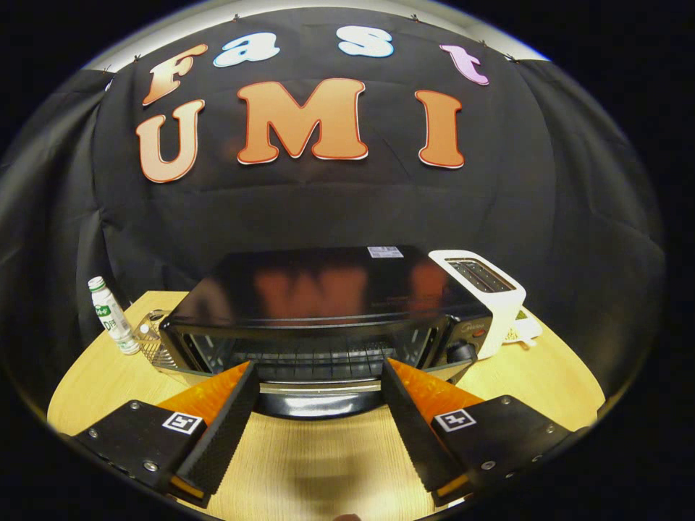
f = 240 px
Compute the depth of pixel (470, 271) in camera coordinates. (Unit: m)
about 0.371 metres
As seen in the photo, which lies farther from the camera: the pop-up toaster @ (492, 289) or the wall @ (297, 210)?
the wall
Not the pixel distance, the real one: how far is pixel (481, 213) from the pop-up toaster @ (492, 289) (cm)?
about 45.8 centimetres
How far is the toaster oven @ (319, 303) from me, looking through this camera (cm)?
about 20.5 centimetres
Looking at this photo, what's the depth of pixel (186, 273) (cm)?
about 67.0 centimetres
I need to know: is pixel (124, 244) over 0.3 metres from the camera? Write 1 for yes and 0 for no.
1
